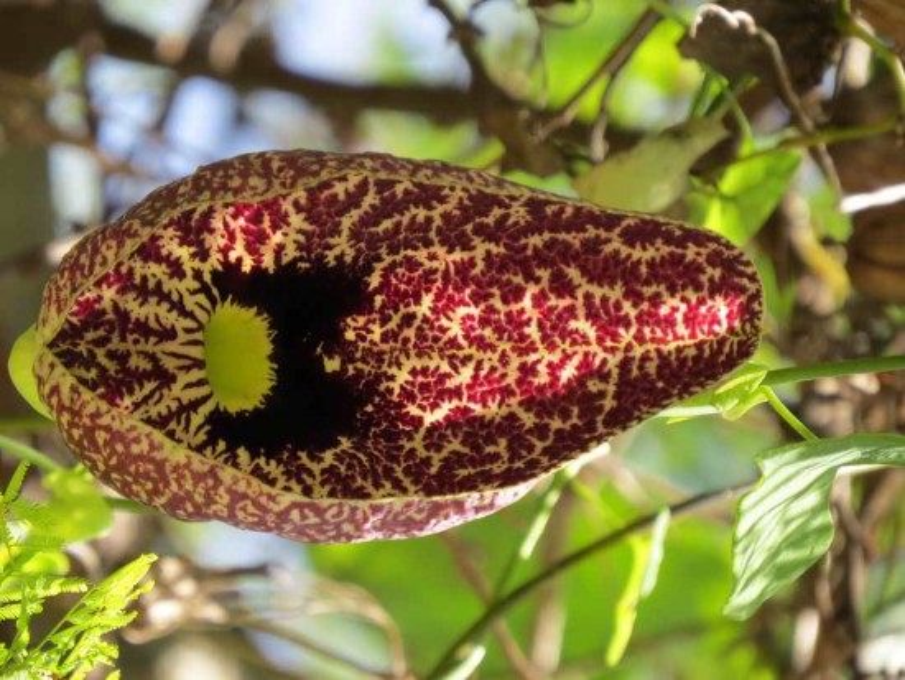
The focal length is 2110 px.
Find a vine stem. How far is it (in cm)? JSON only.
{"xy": [565, 565], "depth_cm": 28.5}
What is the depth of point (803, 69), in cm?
28.1
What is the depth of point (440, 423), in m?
0.247
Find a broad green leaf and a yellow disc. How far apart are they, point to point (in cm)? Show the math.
Broad green leaf: at (650, 168), depth ≈ 26.9 cm
Yellow disc: at (239, 358), depth ≈ 25.8 cm
Difference in the image plane ≈ 5.7 cm
Depth difference = 26.9 - 25.8 = 1.1 cm
Total distance = sqrt(difference in the image plane^2 + depth difference^2) = sqrt(5.7^2 + 1.1^2) = 5.8 cm
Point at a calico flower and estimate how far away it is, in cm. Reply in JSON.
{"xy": [372, 340], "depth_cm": 25.6}
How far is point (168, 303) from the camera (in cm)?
25.3
